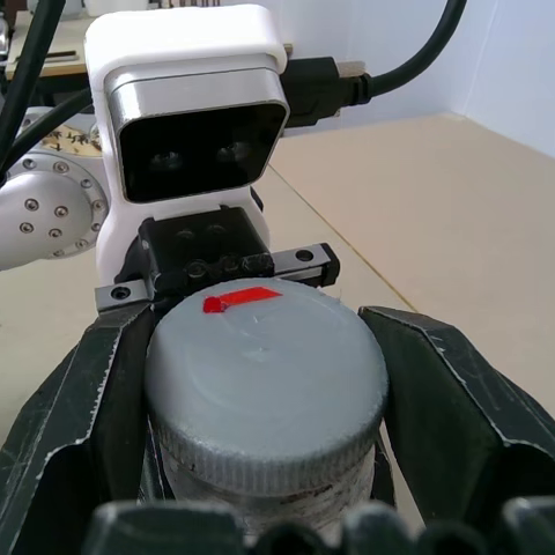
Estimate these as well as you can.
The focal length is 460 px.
(1) Does the lid have a width larger than 2 centimetres? True or false?
Solution: True.
(2) Along the viewing direction, how far away is the lid?
Solution: Roughly 8.3 centimetres from the viewpoint.
